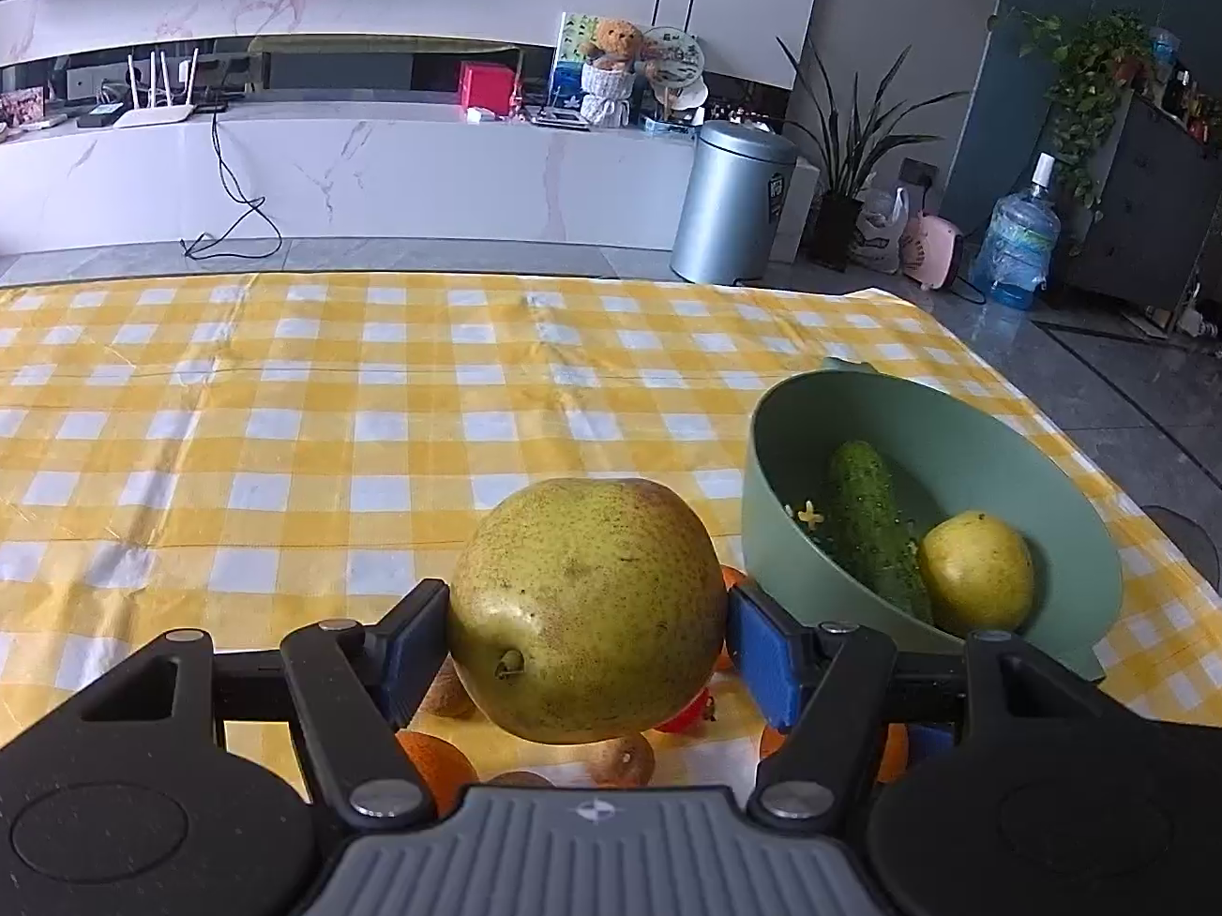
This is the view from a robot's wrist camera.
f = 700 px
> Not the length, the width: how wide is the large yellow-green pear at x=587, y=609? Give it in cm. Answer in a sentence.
Edge to edge, the large yellow-green pear at x=587, y=609 spans 5.3cm.
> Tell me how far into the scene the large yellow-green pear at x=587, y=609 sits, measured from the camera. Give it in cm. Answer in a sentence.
The camera is separated from the large yellow-green pear at x=587, y=609 by 11.9cm.
